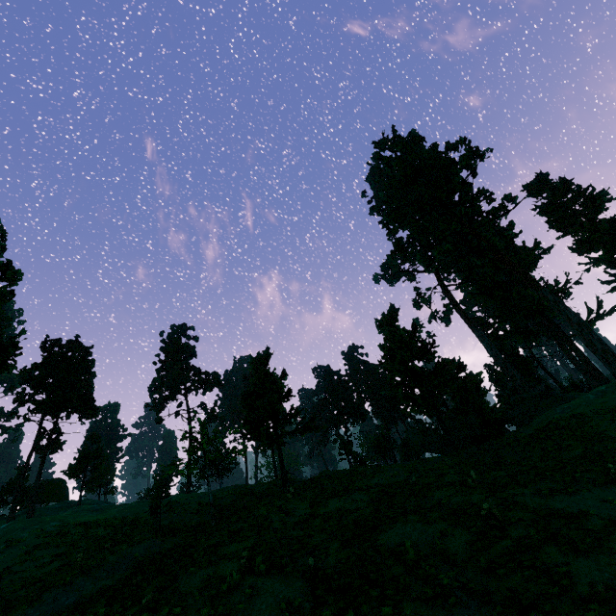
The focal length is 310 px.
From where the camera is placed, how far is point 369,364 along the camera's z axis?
6962 centimetres

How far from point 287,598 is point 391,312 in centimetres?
2941

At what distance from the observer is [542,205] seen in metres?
58.1

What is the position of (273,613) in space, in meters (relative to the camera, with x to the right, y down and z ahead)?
(-0.99, 8.90, 8.97)

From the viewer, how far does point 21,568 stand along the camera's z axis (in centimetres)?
2055

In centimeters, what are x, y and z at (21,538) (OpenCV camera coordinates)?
(-2336, 1880, 2512)

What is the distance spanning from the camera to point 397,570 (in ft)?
32.4

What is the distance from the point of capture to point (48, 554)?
21688mm

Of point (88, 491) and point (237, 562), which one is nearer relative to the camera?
point (237, 562)

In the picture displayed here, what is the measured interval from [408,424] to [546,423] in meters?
36.5

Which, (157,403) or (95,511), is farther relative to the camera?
(157,403)

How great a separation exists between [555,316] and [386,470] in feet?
130

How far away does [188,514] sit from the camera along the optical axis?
1099 inches

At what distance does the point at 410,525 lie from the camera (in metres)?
12.5

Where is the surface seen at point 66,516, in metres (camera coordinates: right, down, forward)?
(-24.06, 20.79, 30.73)

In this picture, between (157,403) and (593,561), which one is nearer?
(593,561)

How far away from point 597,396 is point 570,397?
5.63 metres

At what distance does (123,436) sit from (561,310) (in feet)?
292

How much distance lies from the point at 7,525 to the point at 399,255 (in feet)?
175

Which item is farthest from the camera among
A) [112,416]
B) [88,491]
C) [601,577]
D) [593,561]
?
[112,416]

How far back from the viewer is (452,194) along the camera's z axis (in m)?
47.4

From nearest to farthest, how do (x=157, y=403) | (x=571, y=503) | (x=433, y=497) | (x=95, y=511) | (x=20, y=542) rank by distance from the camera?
(x=571, y=503)
(x=433, y=497)
(x=20, y=542)
(x=95, y=511)
(x=157, y=403)

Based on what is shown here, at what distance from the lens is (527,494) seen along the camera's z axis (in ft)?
43.3
